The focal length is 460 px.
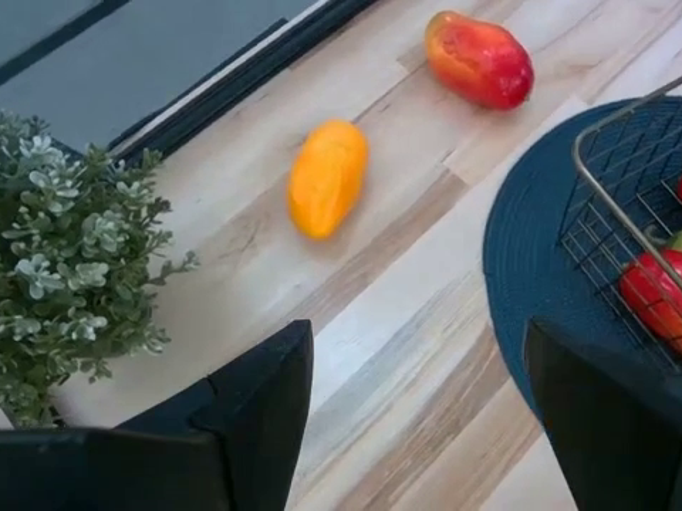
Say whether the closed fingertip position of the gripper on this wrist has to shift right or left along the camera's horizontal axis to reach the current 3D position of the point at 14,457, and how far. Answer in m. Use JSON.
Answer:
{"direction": "left", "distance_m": 0.044}

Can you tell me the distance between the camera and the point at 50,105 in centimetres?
160.3

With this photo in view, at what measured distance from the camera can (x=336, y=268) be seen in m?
0.396

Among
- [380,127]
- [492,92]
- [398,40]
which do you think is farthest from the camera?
[398,40]

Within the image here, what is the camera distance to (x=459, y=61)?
1.354 feet

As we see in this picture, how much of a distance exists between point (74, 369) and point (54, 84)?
1747mm

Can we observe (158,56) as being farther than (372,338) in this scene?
Yes

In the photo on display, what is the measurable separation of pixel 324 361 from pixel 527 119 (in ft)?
0.975

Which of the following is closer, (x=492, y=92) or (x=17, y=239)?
(x=17, y=239)

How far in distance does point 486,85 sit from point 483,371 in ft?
0.830

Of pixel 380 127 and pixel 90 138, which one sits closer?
pixel 380 127

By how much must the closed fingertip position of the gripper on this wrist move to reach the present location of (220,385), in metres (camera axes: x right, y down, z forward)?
(-0.037, 0.000, -0.035)

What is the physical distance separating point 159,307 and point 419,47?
1.177 feet

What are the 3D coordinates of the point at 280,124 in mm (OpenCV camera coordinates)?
(-58, -128, 454)

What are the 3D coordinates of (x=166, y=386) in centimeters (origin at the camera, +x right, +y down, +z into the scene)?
(-13.8, 10.5, 37.5)

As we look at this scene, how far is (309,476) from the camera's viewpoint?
1.118 ft

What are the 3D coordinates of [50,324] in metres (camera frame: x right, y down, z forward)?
(-0.142, 0.034, 0.235)

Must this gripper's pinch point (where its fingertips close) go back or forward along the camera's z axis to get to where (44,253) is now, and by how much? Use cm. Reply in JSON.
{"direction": "forward", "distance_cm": 12.1}

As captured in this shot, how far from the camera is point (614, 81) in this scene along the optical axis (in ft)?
1.445

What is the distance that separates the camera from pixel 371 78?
0.465 metres

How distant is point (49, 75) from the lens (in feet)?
5.434

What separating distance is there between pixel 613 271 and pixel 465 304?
12.9cm

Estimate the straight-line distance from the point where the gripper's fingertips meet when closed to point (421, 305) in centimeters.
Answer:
27.5

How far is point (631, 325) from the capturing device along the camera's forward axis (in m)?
0.351

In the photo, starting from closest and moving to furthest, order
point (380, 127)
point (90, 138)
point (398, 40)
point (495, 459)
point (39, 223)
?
point (39, 223) → point (495, 459) → point (380, 127) → point (398, 40) → point (90, 138)

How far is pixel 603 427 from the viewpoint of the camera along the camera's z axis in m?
0.071

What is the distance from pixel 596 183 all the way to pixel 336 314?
0.710 ft
